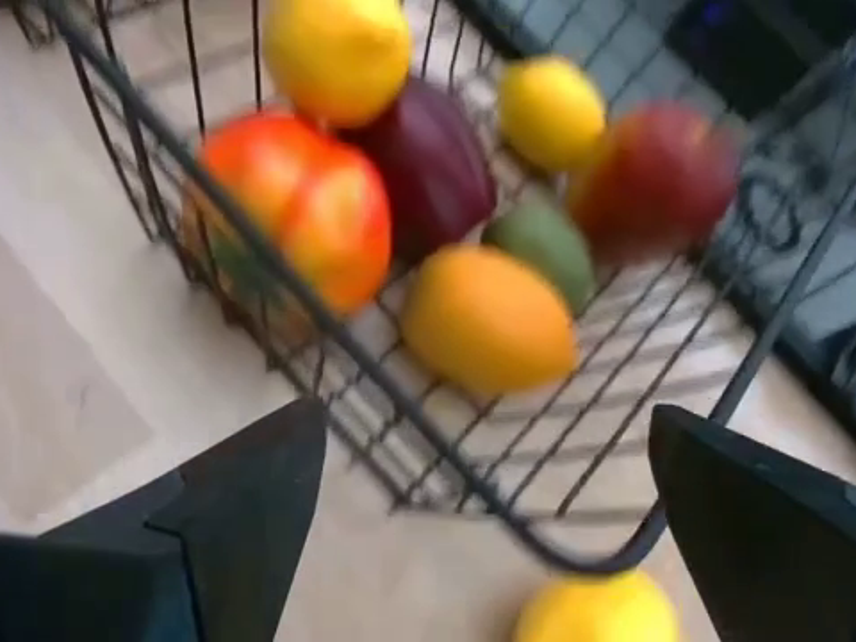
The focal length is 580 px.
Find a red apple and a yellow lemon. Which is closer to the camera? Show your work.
Red apple: pixel (653, 186), depth: about 27.4 cm
Yellow lemon: pixel (612, 609), depth: about 20.5 cm
Compare the depths: 20.5 < 27.4
Answer: yellow lemon
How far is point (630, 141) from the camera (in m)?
0.278
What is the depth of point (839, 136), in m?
2.236
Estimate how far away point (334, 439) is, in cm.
23.9
